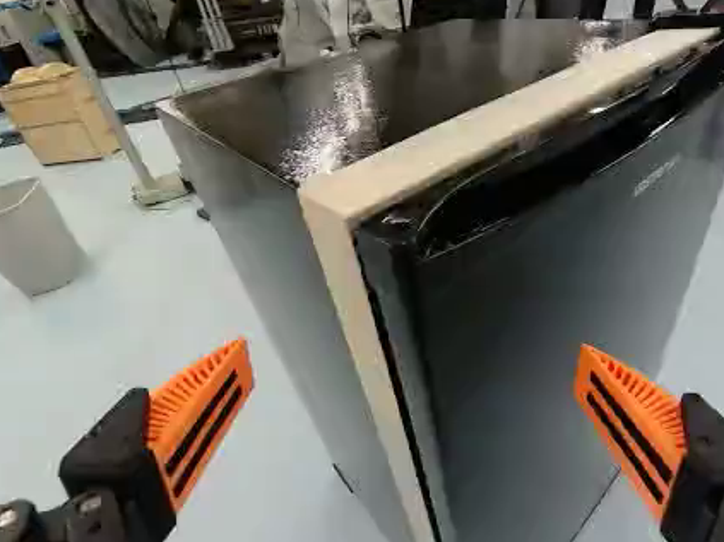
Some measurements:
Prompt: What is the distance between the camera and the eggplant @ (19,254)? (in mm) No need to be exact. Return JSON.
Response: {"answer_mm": null}

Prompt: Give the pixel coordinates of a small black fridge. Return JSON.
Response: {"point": [589, 294]}

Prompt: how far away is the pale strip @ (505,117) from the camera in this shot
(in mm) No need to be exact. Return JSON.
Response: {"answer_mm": 246}

